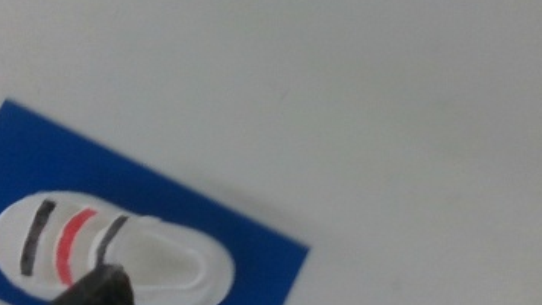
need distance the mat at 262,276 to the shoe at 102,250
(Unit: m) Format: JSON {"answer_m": 0.096}
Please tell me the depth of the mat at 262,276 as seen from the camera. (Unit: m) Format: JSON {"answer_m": 0.419}
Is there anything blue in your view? Yes
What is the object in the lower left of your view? A white toy shoe with stripes
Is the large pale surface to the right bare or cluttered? Bare
